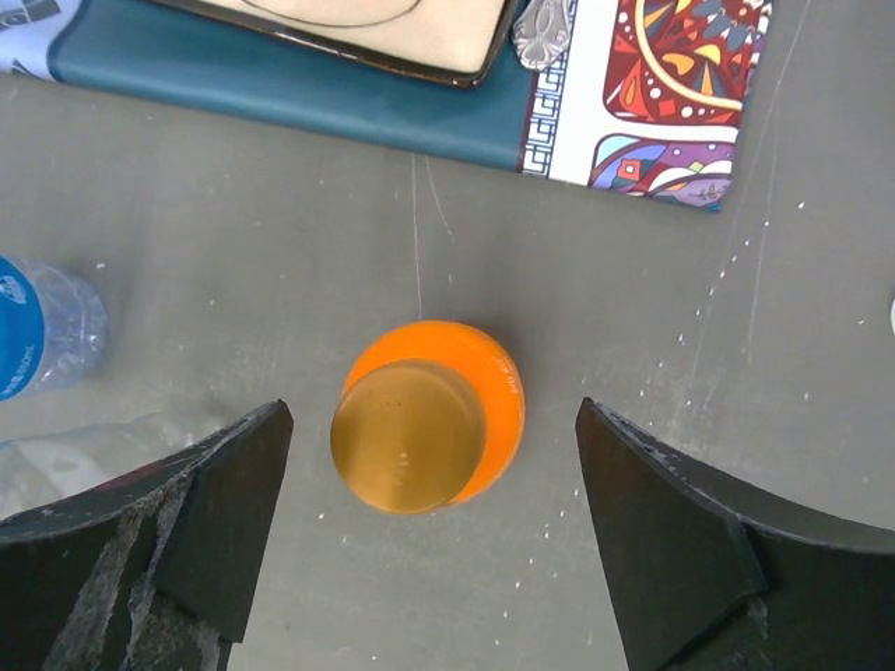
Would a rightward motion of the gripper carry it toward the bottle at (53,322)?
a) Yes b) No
b

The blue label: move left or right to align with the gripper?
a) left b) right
b

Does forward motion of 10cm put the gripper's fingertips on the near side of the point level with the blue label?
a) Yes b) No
b

